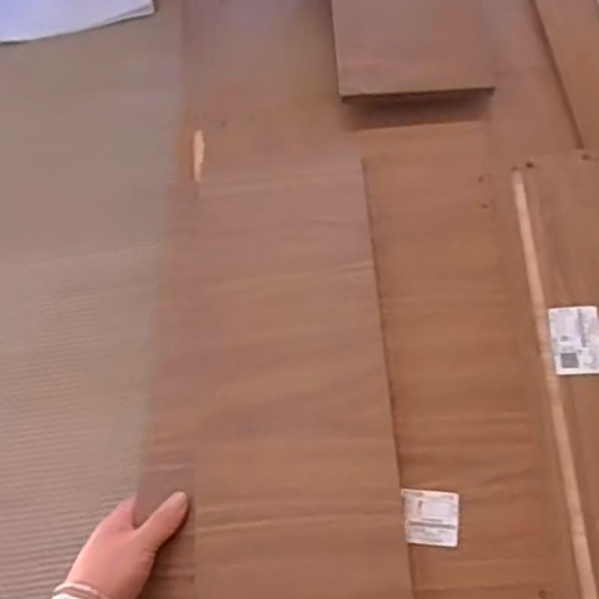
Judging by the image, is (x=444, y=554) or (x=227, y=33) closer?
(x=444, y=554)

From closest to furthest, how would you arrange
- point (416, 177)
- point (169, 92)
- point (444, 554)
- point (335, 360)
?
1. point (444, 554)
2. point (335, 360)
3. point (416, 177)
4. point (169, 92)

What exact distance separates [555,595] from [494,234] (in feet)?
0.997

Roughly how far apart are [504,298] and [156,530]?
13.47 inches

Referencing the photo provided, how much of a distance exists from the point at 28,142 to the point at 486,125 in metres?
0.482

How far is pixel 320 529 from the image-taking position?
0.590m

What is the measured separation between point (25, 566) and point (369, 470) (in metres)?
0.334

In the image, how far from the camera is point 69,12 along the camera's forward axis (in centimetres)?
98.4

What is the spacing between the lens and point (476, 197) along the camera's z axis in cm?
71.0

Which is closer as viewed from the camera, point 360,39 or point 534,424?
point 534,424

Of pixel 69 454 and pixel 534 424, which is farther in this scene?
pixel 69 454

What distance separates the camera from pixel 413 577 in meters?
0.578

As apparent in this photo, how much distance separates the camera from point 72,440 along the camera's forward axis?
0.735 m

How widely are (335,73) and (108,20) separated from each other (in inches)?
14.26

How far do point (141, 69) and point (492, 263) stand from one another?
1.568 ft

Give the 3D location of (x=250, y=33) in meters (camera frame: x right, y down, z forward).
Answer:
(-0.054, -0.303, 0.866)

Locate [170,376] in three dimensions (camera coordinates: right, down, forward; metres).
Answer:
(-0.107, 0.065, 0.663)

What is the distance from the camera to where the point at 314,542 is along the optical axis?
58.6 centimetres

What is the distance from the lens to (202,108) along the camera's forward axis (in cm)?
83.9

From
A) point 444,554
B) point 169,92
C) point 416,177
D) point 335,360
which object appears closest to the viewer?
point 444,554

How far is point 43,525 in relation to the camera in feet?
2.364

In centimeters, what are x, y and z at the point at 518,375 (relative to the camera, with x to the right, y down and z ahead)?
(18.3, 6.2, 63.1)

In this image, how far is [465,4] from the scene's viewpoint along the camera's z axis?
31.78 inches
